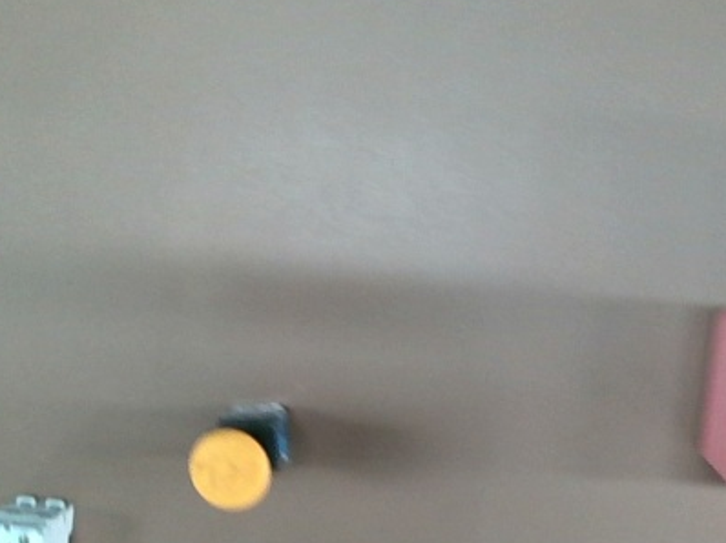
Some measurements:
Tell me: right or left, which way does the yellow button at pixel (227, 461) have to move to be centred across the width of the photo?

right

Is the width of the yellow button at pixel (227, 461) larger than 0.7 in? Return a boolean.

true

